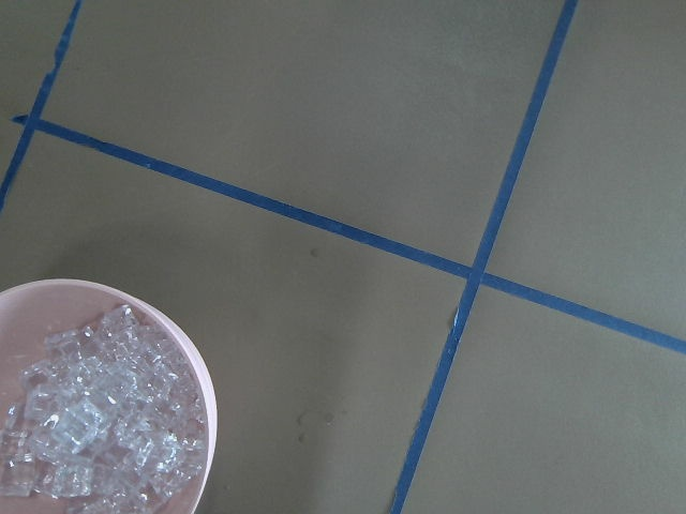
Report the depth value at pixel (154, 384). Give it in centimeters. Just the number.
36.6
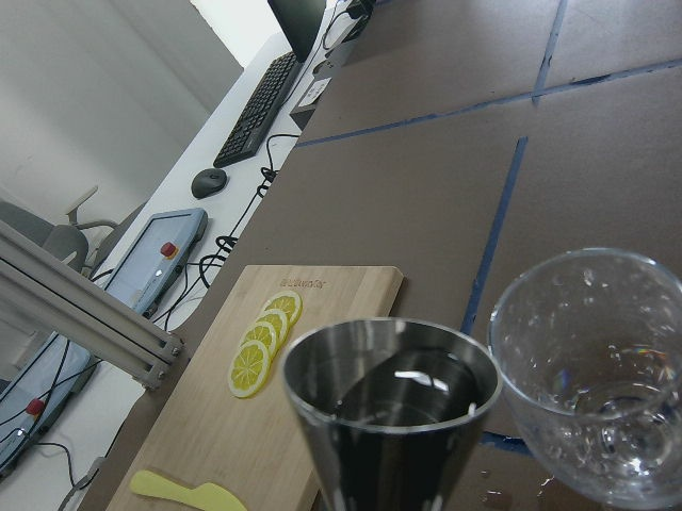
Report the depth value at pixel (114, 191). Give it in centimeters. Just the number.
252.4
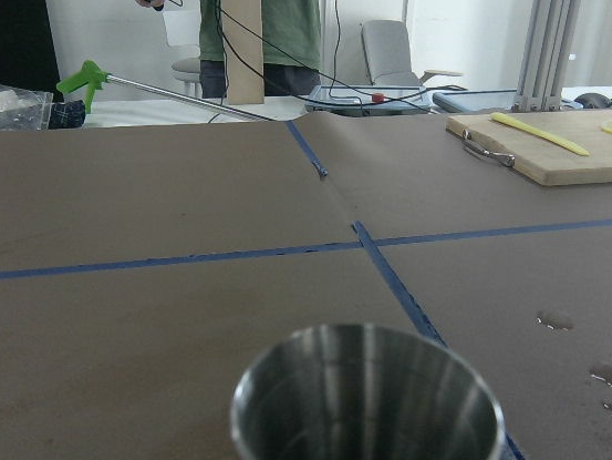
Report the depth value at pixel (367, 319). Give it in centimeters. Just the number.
31.3
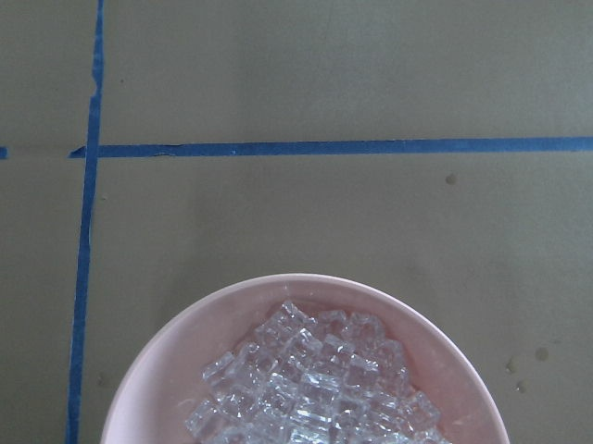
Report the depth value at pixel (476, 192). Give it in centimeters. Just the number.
31.3
